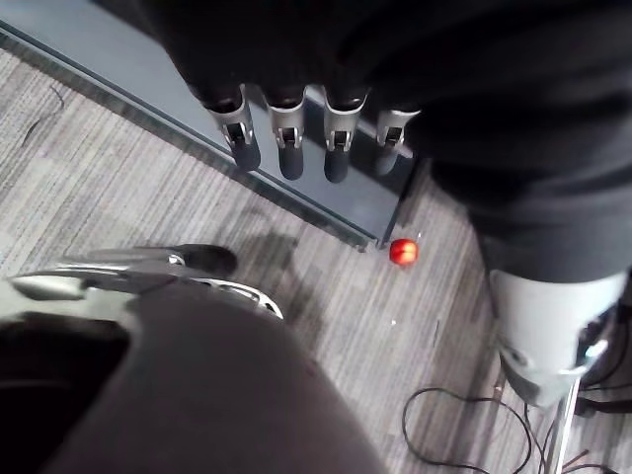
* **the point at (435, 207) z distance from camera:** 28.3 inches
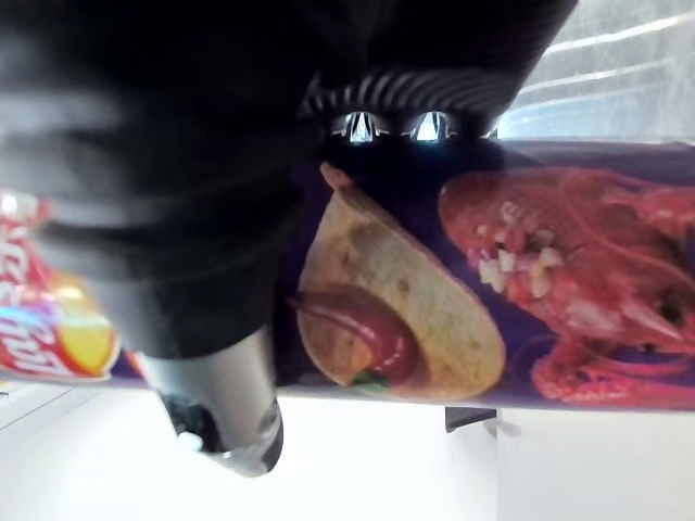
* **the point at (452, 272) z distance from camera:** 3.0 inches
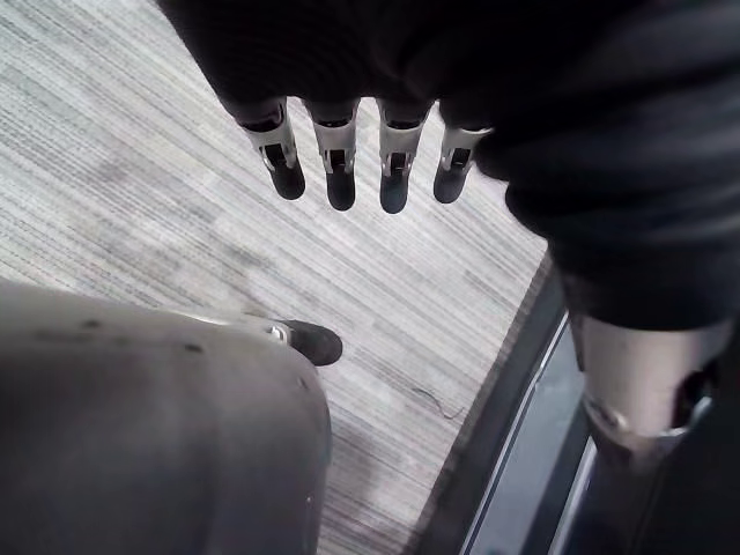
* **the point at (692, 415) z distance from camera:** 3.2 inches
